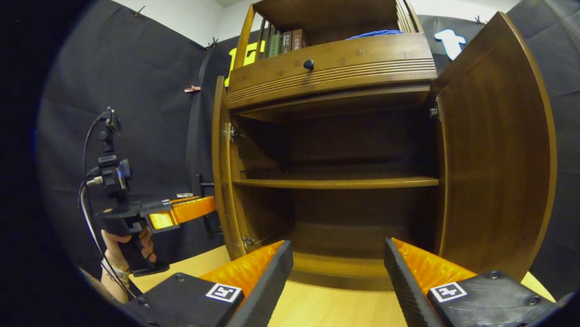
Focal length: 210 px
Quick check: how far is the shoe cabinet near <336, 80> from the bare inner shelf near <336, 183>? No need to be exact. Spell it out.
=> two hundred fifty-nine millimetres
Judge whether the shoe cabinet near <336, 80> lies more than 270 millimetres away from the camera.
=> yes
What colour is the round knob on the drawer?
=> The drawer knob is black.
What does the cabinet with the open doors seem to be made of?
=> Brown wood
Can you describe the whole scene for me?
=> A brown cabinet stands with both doors open, showing empty space above and below a middle shelf, and there is a drawer above with a few books on top. Dark fabric hangs around it. Orange and black gripper fingers reach in from the bottom, and on the left a hand holds another device with an orange tip.
